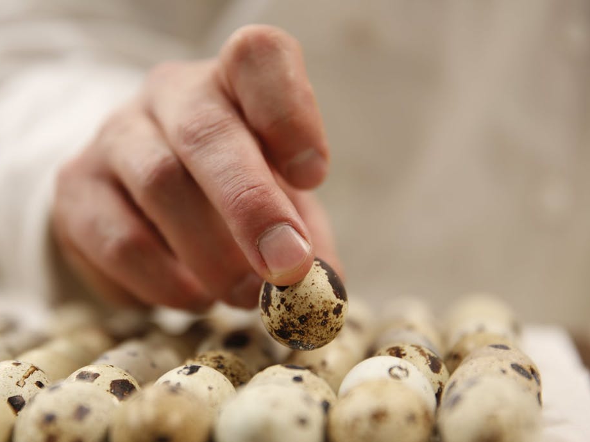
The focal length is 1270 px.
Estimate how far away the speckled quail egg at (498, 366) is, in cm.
34.2
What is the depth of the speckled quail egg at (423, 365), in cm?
36.4
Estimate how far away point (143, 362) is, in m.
0.393
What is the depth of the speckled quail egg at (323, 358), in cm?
38.2
